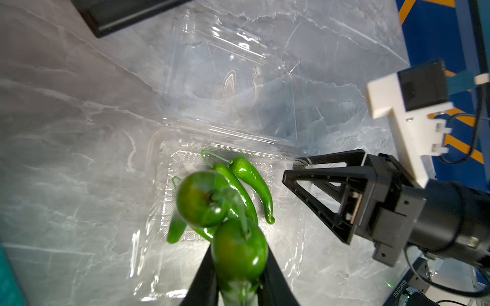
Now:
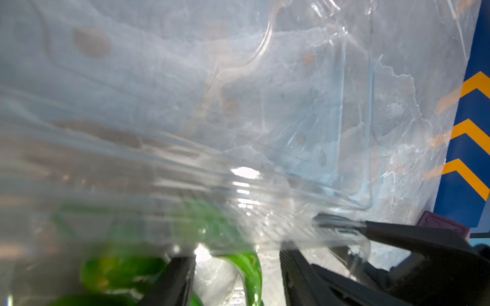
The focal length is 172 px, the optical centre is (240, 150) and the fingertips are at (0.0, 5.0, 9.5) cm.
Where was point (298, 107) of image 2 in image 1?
[276, 115]
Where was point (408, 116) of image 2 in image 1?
[362, 107]
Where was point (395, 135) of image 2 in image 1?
[354, 121]
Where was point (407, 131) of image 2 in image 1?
[366, 118]
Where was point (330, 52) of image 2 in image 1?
[285, 86]
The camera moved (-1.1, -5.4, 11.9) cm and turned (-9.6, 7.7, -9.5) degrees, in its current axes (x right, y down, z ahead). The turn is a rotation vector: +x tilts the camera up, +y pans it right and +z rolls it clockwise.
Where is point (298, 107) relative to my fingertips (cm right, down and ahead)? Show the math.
Match in image 1: (276, 115)
Lens distortion: small
Without the rotation = (276, 115) rotated by (9.6, -7.7, 9.5) degrees = (261, 90)
Parallax in x = 261 - 298 = -37 px
Pixels from centre = 261 - 240 = 21 px
Depth = (focal length · move right - pixels from centre · move ahead) / parallax = (172 · (-1.1) - 21 · 11.9) / (-37) = (-189.2 - 249.9) / (-37) = -439.1 / (-37) = 11.9 cm
Right of the camera ≈ 4.0 cm
Down from the camera ≈ -2.8 cm
Offset = (right, down, depth) - fingertips = (4.0, -2.8, 11.9) - (0.0, 5.0, 9.5) = (4.0, -7.8, 2.4) cm
Between the fingers? no
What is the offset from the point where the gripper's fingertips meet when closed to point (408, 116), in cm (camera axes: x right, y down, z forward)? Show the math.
Match in image 1: (362, 107)
Lens distortion: small
Without the rotation = (362, 107) rotated by (9.6, -7.7, 9.5) degrees = (342, 99)
Parallax in x = 342 - 408 = -66 px
Pixels from centre = 342 - 240 = 102 px
Depth = (focal length · move right - pixels from centre · move ahead) / parallax = (172 · (-1.1) - 102 · 11.9) / (-66) = (-189.2 - 1213.8) / (-66) = -1403 / (-66) = 21.3 cm
Right of the camera ≈ 21.0 cm
Down from the camera ≈ -4.0 cm
Offset = (right, down, depth) - fingertips = (21.0, -4.0, 21.3) - (0.0, 5.0, 9.5) = (21.0, -9.0, 11.8) cm
Between the fingers? no
